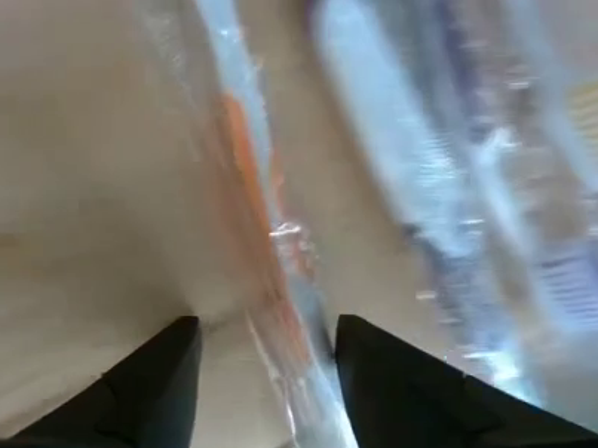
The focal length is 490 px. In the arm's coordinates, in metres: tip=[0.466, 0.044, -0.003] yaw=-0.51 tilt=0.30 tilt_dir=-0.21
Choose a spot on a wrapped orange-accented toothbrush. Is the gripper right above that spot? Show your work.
Wrapped orange-accented toothbrush: at (255, 187)
Where the gripper would land: (271, 334)
Gap right in the image ≈ -0.004 m
Gap up in the image ≈ 0.034 m
Image right, in the arm's axes = (cos(yaw), sin(yaw)) = (cos(-0.51), sin(-0.51)) = (0.873, -0.488)
Image up, in the arm's axes = (-sin(yaw), cos(yaw)) = (0.488, 0.873)
Move = gap right × image right + gap up × image up = -0.004 × (0.873, -0.488) + 0.034 × (0.488, 0.873) = (0.013, 0.032) m
Goal = tip + move = (0.466, 0.044) + (0.013, 0.032) = (0.479, 0.076) m
Length of the move = √(0.013² + 0.032²) = 0.035 m
Lined up (within 0.02 m)? 0.035 ≥ 0.02, so no
